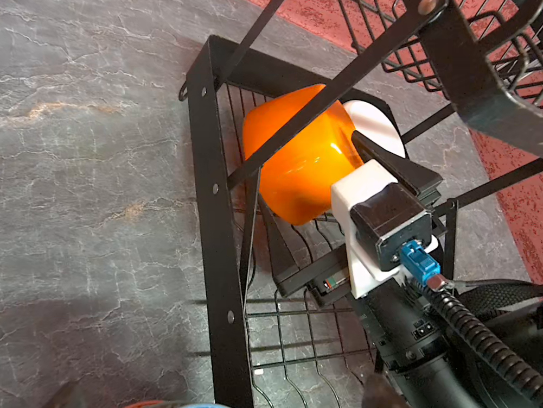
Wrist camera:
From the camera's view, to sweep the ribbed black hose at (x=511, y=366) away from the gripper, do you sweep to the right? yes
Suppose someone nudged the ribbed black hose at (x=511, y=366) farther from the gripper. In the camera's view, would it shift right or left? right
